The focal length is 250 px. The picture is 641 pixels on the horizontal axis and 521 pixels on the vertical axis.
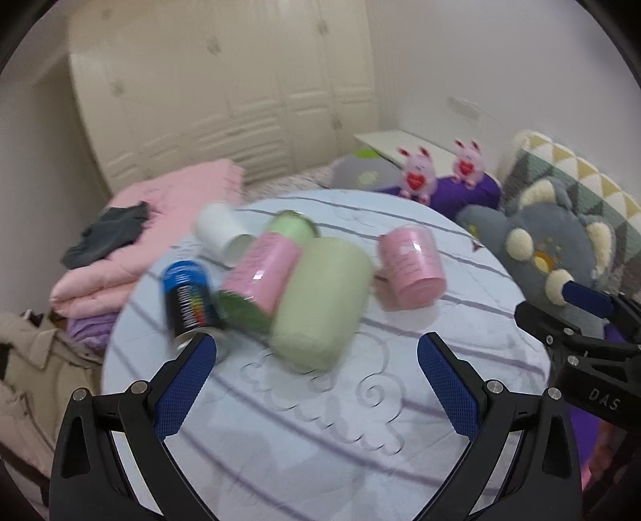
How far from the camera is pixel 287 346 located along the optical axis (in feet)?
0.607

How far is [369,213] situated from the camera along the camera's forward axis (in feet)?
1.241

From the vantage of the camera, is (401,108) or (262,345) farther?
(401,108)

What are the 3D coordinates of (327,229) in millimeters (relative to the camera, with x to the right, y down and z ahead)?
(17, -50, 362)

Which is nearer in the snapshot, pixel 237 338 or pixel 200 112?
pixel 237 338

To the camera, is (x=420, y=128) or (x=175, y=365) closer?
(x=175, y=365)

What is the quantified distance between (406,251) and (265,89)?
1825mm

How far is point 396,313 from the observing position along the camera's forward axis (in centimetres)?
24.2

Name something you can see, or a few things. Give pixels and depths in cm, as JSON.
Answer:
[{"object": "light green cup", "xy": [322, 301], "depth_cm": 19.6}, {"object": "pink-and-green can", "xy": [266, 273], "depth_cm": 23.7}, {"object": "pink cup", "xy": [412, 267], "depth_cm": 22.0}, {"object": "blue-black can", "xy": [188, 296], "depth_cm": 22.2}, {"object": "white cup", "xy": [222, 235], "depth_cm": 30.4}, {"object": "pale striped cloth", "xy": [360, 400], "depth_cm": 18.3}]

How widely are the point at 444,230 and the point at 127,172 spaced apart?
2.193 meters

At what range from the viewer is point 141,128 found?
4.340 ft

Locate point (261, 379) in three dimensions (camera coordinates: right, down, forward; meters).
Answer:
(-0.050, 0.108, 0.210)

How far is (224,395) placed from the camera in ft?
0.655

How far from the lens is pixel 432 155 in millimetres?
1174

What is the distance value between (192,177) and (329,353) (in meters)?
1.281

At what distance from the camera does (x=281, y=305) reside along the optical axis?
0.673 feet

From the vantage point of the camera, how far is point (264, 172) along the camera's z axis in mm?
1883

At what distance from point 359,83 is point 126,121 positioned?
73.62 inches
